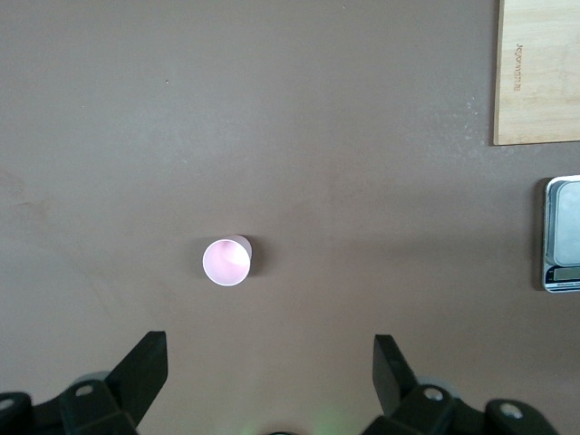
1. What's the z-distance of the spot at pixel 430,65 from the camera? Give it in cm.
57.2 centimeters
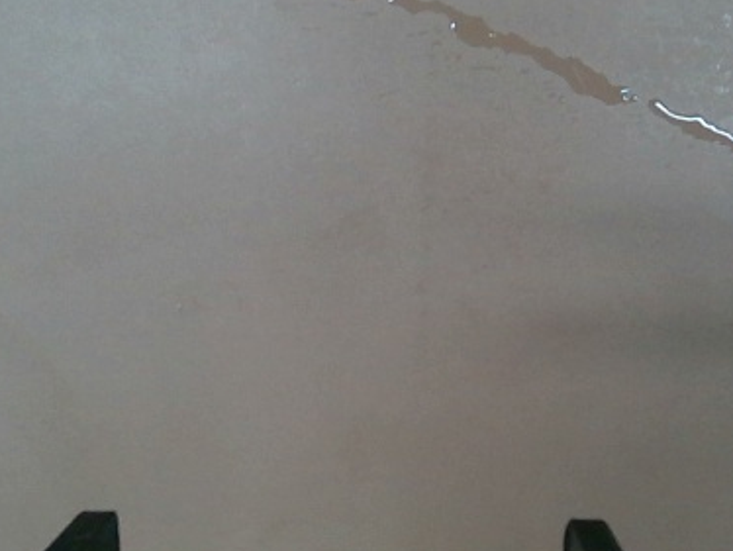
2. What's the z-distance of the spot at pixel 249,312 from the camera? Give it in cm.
64.6 centimeters
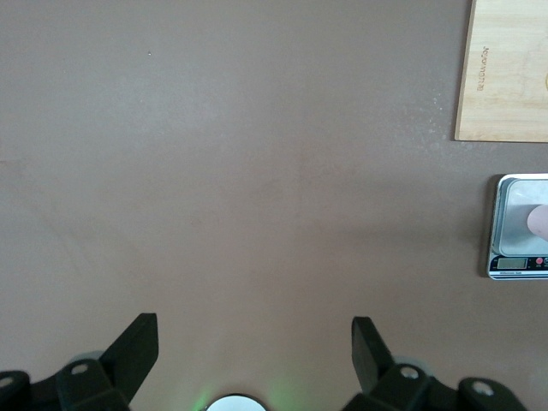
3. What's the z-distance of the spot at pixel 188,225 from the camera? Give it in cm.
64.0 centimeters
